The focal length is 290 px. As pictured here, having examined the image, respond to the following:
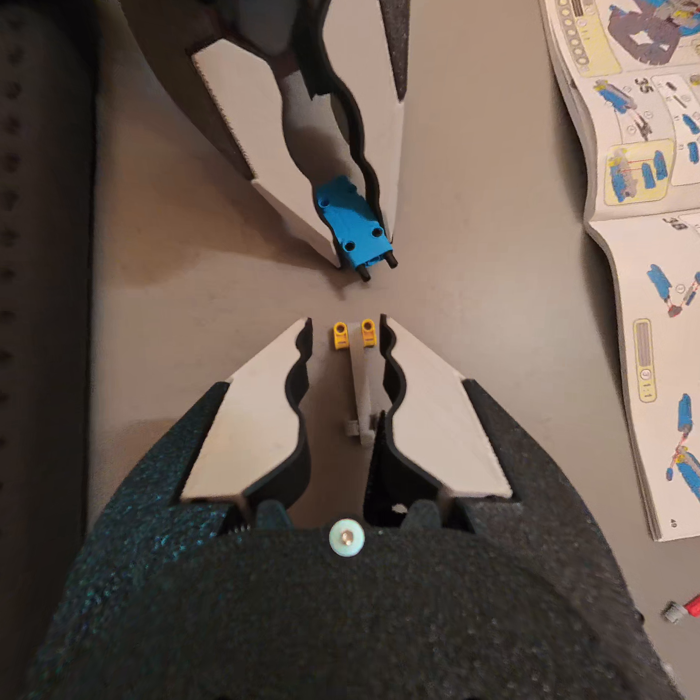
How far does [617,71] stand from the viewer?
0.584 ft

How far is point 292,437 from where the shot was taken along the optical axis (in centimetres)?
7.5

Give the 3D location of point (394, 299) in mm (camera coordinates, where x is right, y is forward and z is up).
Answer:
(27, 177, 31)

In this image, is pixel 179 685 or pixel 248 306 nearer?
pixel 179 685

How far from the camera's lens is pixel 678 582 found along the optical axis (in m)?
0.16

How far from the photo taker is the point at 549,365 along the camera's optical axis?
0.17m

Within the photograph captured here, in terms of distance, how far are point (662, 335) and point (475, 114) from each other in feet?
0.57

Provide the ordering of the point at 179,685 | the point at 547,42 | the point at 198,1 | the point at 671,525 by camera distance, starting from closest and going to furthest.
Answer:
1. the point at 179,685
2. the point at 198,1
3. the point at 671,525
4. the point at 547,42

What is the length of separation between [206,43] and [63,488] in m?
0.21

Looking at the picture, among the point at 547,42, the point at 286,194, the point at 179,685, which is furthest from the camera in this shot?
the point at 547,42

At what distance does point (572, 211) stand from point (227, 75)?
0.20m

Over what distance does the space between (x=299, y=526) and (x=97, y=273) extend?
192mm

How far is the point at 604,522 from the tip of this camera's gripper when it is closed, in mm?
182

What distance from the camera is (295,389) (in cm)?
10.1

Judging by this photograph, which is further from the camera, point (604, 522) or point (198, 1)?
point (604, 522)

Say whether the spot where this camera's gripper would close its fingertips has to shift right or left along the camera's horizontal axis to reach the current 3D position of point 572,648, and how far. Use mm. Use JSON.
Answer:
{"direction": "right", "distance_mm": 31}

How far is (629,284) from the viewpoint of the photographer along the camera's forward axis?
0.536ft

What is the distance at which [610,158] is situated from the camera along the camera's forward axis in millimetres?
167

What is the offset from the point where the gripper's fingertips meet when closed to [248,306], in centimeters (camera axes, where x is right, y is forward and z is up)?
(-6.0, 2.5, 1.1)

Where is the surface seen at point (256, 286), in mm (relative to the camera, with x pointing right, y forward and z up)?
(-57, 178, 38)

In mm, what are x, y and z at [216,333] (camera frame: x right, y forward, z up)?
(-80, 176, 10)

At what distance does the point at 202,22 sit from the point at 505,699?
0.18 metres

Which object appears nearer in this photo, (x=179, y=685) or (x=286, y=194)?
(x=179, y=685)

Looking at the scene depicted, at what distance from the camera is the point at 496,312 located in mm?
176

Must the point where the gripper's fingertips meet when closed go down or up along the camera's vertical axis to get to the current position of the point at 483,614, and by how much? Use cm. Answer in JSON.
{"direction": "down", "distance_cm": 5.4}

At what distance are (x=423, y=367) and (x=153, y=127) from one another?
9.02 inches

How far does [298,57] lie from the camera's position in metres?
0.13
